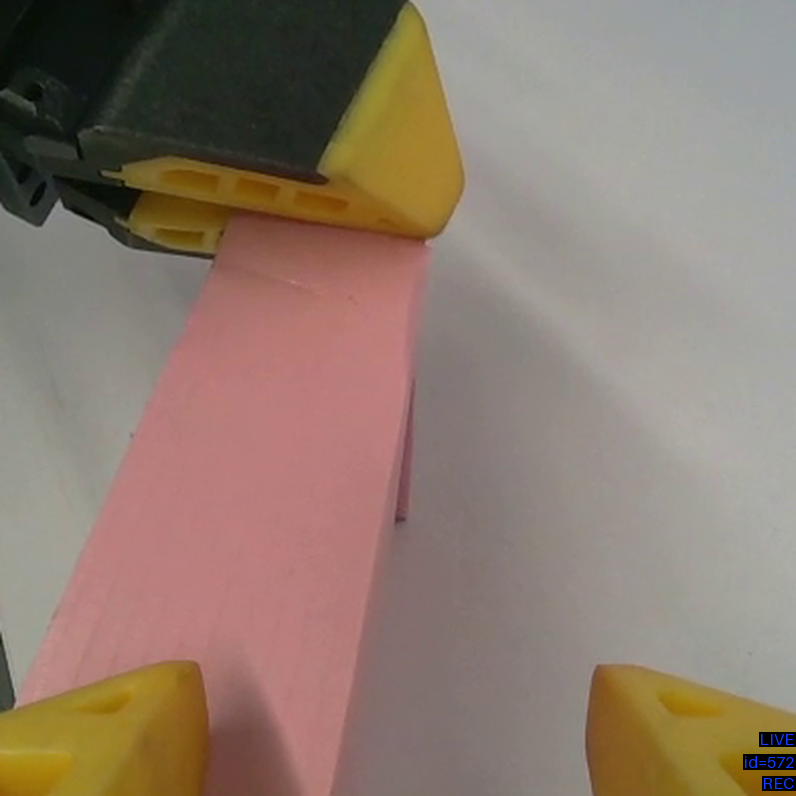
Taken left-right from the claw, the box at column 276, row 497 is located 2 cm left.
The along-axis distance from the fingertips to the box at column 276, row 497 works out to 3 cm.
